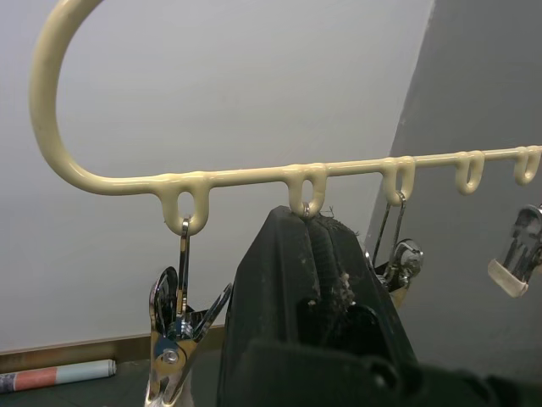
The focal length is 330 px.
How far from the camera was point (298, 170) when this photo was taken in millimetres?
113

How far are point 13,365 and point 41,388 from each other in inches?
4.13

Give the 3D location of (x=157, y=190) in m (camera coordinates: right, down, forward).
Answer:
(-0.034, -0.004, 0.102)

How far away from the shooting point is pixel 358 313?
0.212 ft

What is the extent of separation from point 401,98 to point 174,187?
95.5 cm

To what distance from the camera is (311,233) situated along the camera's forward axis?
0.08 m

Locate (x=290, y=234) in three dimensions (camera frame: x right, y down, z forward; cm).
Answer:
(0.5, 0.7, 7.8)

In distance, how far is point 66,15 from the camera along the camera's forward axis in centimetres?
8.0

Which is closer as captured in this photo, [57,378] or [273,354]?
[273,354]

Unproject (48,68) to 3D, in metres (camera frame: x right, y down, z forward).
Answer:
(-0.055, -0.034, 0.083)

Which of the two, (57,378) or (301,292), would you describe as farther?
(57,378)

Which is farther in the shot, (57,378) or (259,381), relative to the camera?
(57,378)

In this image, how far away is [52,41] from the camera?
80 mm

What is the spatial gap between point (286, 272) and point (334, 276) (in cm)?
1.0

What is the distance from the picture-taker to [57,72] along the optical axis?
0.09 metres

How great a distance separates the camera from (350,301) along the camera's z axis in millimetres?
65

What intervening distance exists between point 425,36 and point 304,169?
36.77 inches

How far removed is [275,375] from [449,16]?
97.1cm

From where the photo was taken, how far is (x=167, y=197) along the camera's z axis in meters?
0.10

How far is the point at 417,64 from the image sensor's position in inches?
35.27

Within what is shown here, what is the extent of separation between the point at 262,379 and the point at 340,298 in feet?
0.08
